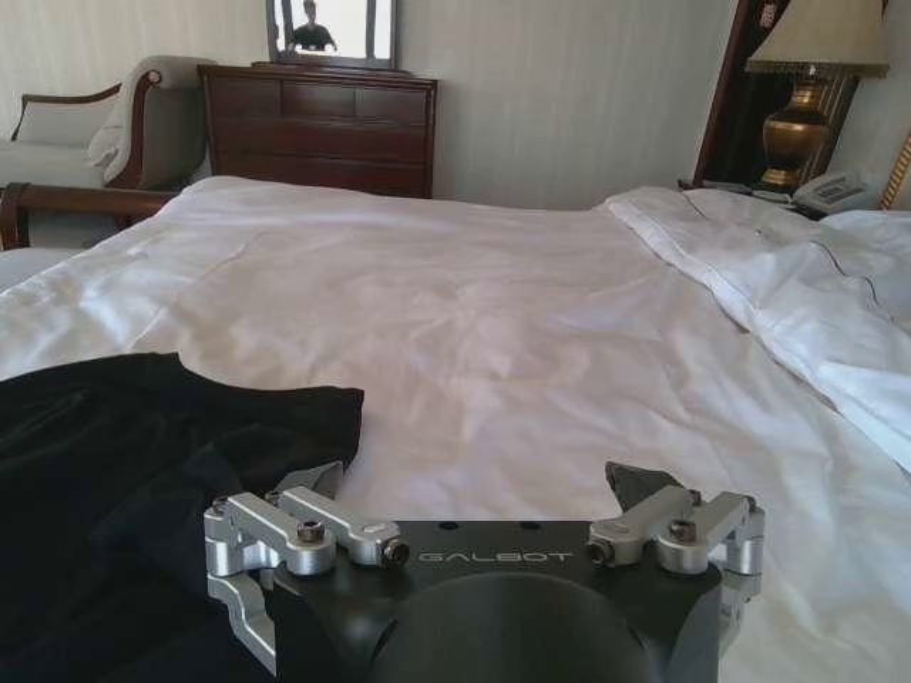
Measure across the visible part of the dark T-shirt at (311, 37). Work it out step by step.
Actual span ≈ 20.0 cm
Opposite edges: (293, 37), (330, 37)
Span in the image = 330 − 293 = 37 px
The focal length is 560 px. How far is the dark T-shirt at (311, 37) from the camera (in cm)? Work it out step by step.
Depth = focal length × actual span / span in the image = 560 × 20.0 / 37 = 302.7 cm
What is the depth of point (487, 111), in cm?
320.0
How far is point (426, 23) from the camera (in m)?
3.002
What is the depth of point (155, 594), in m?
0.350
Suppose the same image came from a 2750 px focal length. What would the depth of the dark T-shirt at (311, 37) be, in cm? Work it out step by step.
Depth = focal length × actual span / span in the image = 2750 × 20.0 / 37 = 1486.5 cm
